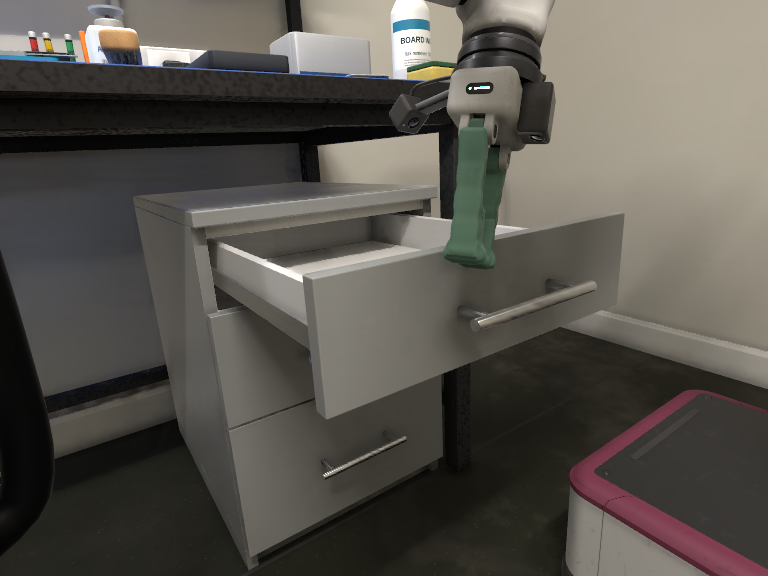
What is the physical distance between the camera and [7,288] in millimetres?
366

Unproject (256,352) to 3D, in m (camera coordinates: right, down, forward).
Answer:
(-0.189, 0.095, 0.683)

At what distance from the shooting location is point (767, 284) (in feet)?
3.941

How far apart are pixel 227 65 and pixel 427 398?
66.2cm

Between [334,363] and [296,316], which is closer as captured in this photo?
[334,363]

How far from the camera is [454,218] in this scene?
331 mm

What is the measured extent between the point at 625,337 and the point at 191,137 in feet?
4.704

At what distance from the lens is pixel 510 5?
330 mm

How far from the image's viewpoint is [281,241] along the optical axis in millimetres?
837

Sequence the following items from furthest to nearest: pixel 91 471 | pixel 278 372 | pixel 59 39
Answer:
pixel 91 471, pixel 59 39, pixel 278 372

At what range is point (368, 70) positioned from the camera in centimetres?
90.7

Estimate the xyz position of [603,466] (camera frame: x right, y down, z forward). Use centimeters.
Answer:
(29.3, 23.8, 61.6)

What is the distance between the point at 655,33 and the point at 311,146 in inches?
40.00

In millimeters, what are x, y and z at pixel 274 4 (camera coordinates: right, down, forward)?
(-286, -740, 1205)

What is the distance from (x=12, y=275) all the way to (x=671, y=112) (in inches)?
67.46

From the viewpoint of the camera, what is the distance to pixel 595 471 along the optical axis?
0.608m

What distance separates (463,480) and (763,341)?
92.9cm

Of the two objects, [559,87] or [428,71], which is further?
[559,87]

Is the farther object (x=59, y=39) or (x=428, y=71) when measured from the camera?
(x=59, y=39)

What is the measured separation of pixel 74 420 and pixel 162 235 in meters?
0.630

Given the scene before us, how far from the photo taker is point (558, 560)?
2.495ft

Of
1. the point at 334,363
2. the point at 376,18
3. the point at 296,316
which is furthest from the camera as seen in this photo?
the point at 376,18

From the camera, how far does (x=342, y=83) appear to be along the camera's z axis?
24.13 inches
